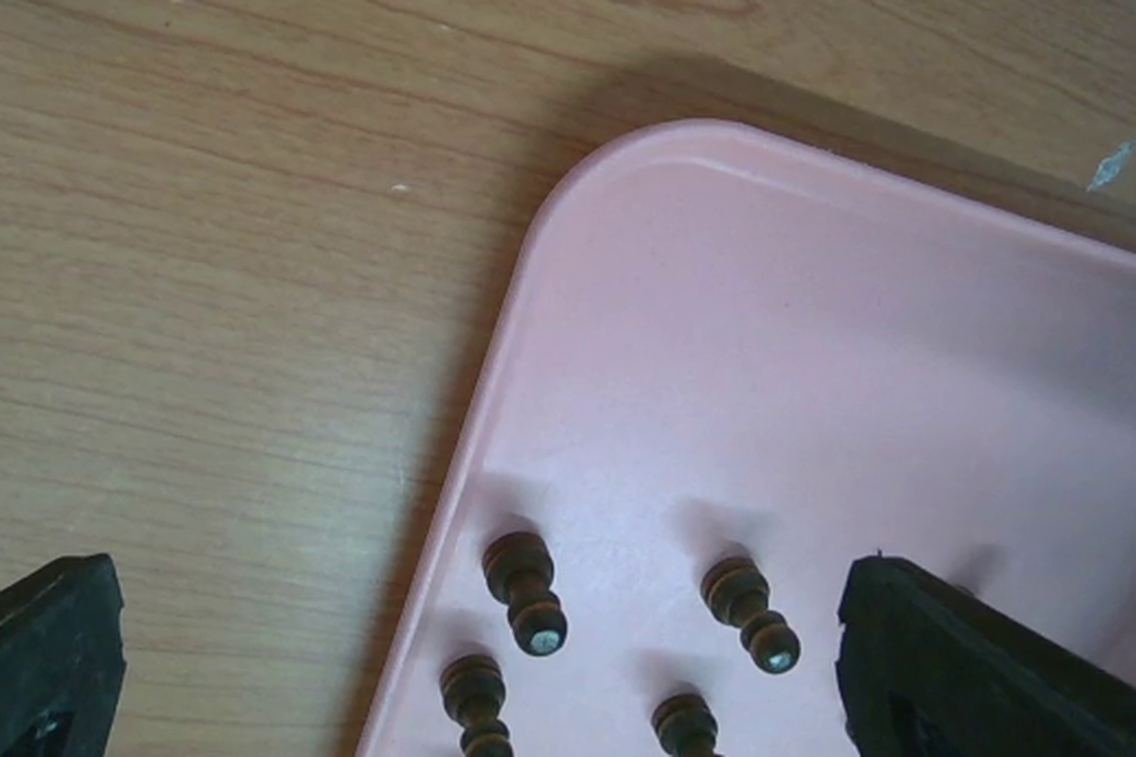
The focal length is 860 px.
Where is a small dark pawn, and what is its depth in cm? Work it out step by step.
Pixel: (519, 569)
Endpoints: (503, 539), (558, 649)
Size in the image = sqrt((558 - 503)^2 + (649 - 539)^2) = 123 px
Actual size ≈ 2.7 cm
Distance from the camera = focal length * actual size / size in the image = 860 * 2.7 / 123 = 18.9 cm
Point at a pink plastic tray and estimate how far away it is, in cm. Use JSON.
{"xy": [782, 351], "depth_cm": 19.2}
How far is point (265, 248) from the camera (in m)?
0.167
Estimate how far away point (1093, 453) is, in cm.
21.9
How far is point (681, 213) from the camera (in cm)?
17.7
